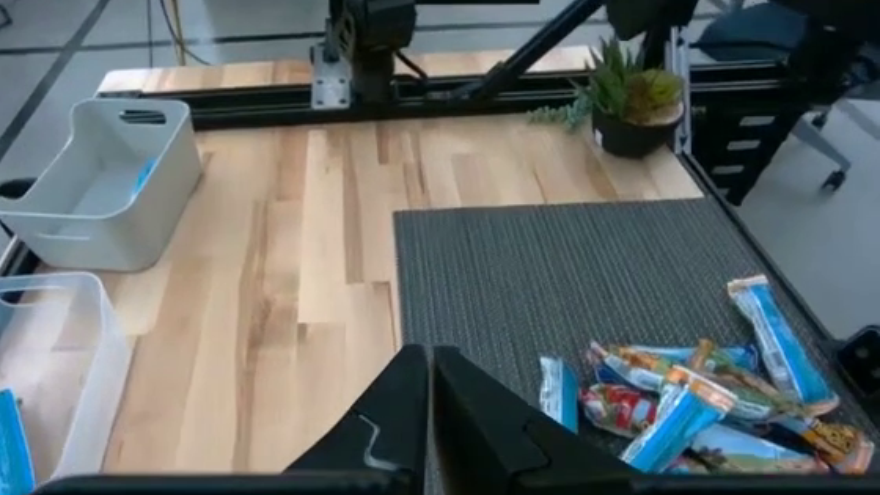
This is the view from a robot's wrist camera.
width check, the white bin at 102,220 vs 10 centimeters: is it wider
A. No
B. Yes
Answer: B. Yes
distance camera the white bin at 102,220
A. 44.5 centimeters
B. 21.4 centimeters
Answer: A. 44.5 centimeters
